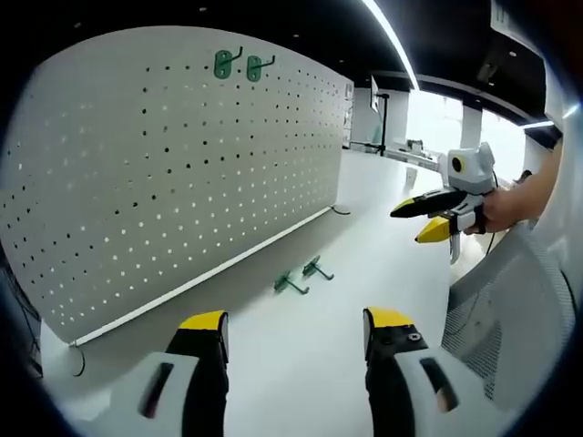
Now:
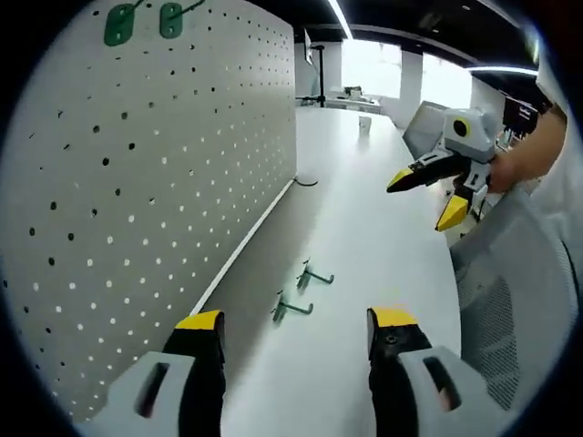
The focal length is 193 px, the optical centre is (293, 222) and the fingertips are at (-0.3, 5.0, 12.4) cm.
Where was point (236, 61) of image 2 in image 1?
[295, 103]
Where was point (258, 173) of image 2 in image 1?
[291, 193]
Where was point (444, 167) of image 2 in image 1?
[444, 201]
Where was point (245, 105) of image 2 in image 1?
[298, 136]
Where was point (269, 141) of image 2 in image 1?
[307, 170]
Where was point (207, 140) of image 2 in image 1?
[259, 156]
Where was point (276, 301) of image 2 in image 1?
[281, 275]
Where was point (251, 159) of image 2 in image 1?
[288, 180]
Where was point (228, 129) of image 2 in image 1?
[280, 151]
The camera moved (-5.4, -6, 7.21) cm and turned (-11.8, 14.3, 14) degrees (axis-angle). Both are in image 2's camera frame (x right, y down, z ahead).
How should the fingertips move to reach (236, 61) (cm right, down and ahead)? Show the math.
In image 1: (295, 103)
Lens distortion: too large to triangulate
Depth ≈ 16.4 cm
Right of the camera ≈ -6.9 cm
Down from the camera ≈ -19.4 cm
Offset = (right, down, depth) - fingertips = (-6.9, -19.4, 16.4) - (-0.3, 5.0, 12.4) = (-6.6, -24.4, 4.0) cm
Between the fingers? no
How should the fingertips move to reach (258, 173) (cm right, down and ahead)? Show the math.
In image 1: (291, 193)
Lens distortion: too large to triangulate
Depth ≈ 29.5 cm
Right of the camera ≈ -5.6 cm
Down from the camera ≈ -7.8 cm
Offset = (right, down, depth) - fingertips = (-5.6, -7.8, 29.5) - (-0.3, 5.0, 12.4) = (-5.3, -12.8, 17.1) cm
Between the fingers? no
